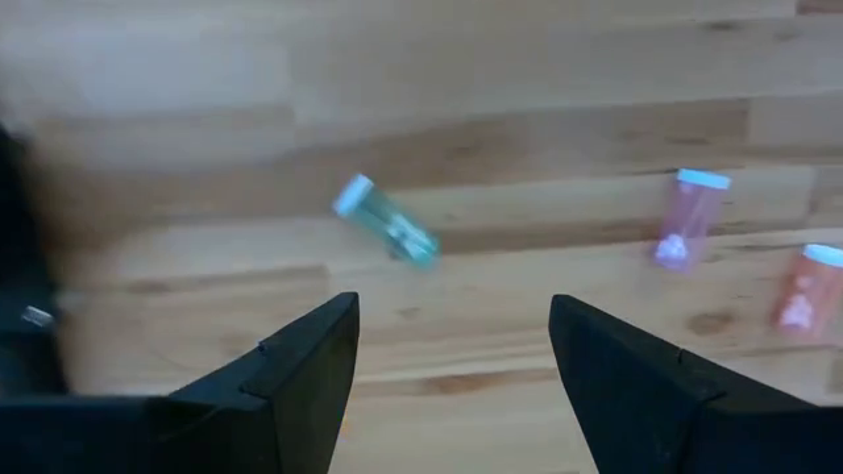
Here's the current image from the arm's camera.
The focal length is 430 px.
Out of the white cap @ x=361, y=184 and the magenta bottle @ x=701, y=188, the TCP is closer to the white cap.
